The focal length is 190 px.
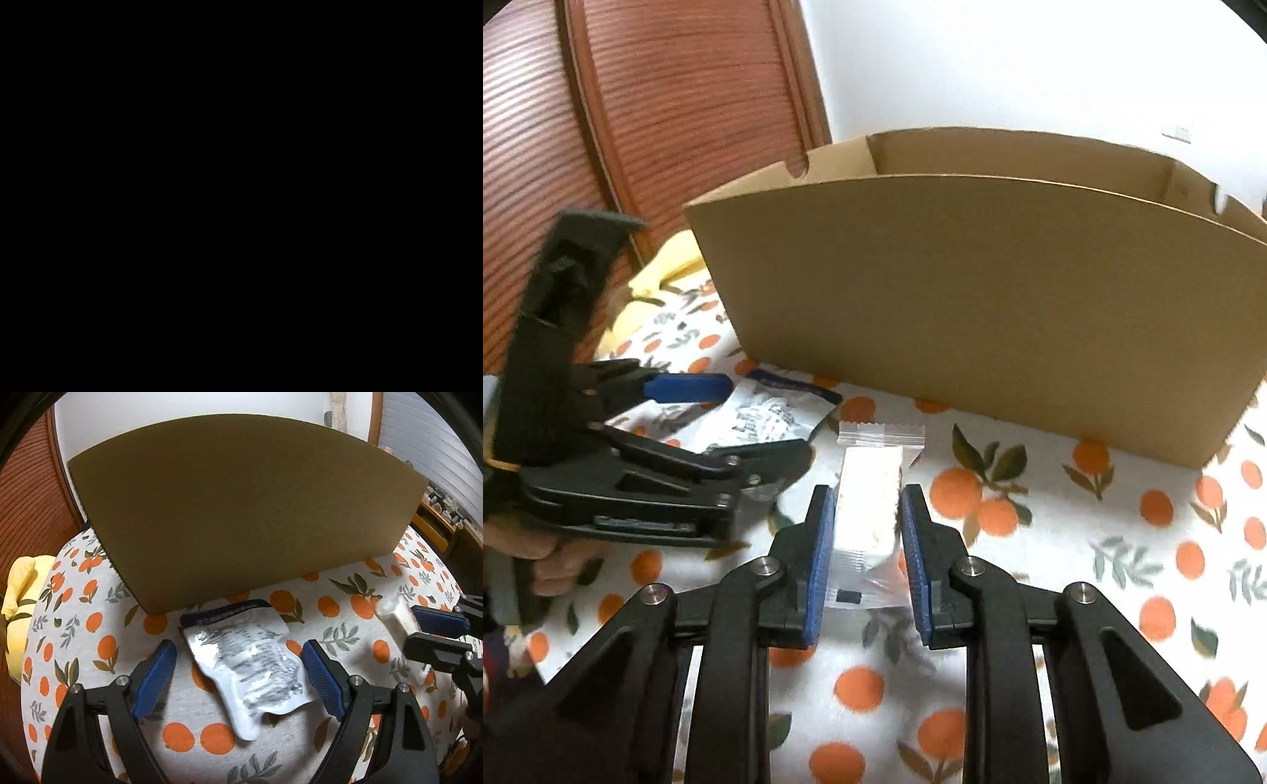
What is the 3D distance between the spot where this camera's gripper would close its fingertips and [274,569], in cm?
5.8

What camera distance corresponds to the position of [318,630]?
0.416 ft

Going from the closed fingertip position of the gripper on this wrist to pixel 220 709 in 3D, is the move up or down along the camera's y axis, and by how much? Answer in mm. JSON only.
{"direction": "down", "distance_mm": 35}

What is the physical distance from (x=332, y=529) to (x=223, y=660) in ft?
0.383

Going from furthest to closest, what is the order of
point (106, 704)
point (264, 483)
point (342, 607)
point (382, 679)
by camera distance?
point (342, 607) > point (382, 679) > point (264, 483) > point (106, 704)

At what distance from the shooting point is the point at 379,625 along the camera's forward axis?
0.418ft

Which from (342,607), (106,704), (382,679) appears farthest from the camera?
(342,607)

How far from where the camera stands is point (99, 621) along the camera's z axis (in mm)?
127

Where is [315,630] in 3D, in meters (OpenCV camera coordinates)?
(0.056, 0.028, 0.127)

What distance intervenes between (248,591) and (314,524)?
0.072 metres

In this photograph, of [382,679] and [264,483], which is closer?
[264,483]

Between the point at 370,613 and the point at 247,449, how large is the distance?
15.6 centimetres

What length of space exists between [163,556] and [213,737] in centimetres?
10.8

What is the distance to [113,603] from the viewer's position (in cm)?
14.0

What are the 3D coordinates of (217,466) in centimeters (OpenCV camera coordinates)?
(-0.9, -5.2, 6.4)

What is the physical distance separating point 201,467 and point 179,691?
0.122 metres

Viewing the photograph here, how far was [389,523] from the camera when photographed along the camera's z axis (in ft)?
0.439

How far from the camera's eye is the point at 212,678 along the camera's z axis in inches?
3.77

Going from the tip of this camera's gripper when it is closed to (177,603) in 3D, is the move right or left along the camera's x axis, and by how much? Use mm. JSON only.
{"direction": "left", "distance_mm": 46}

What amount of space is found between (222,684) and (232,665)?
0.013 meters

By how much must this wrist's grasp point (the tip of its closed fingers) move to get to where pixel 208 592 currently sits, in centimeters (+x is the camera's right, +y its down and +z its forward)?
(-2.3, -3.5, 0.2)

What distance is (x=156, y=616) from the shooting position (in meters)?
0.133

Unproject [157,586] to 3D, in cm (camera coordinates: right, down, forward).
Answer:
(-5.3, -0.4, 11.1)

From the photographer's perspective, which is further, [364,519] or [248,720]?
[364,519]

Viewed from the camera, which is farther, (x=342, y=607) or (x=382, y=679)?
(x=342, y=607)

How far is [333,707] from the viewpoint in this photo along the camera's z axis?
2.46 inches

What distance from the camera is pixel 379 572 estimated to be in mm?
166
